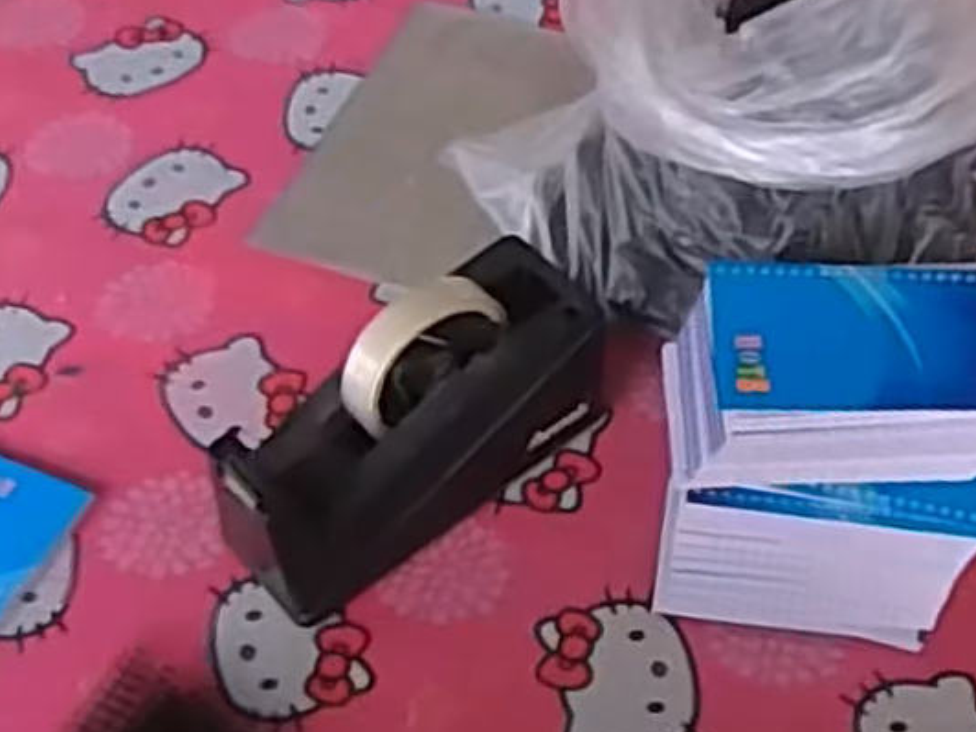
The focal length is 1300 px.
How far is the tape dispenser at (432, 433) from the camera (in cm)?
63.7
